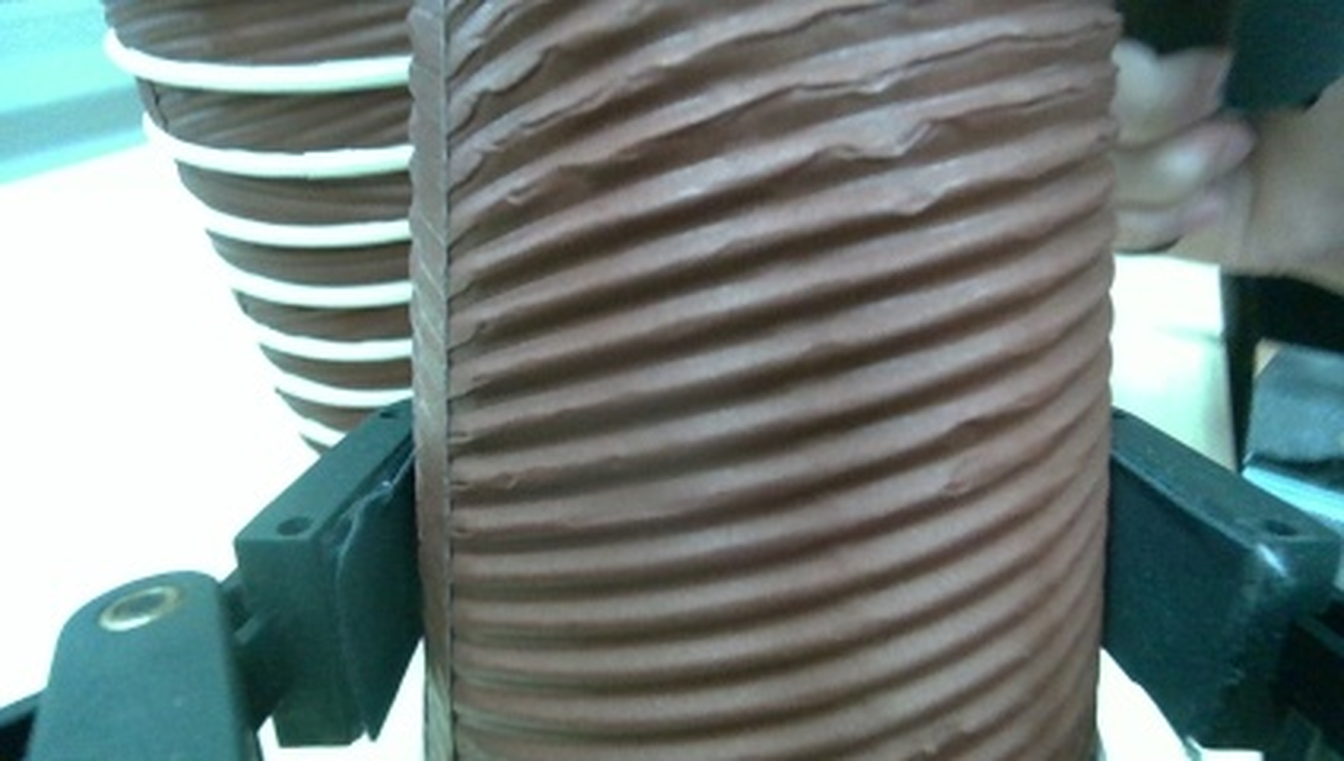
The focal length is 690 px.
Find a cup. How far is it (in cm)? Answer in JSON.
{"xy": [762, 397], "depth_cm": 5.3}
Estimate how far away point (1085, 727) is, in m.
0.07
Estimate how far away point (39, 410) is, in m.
0.24
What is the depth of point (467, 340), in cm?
6.1
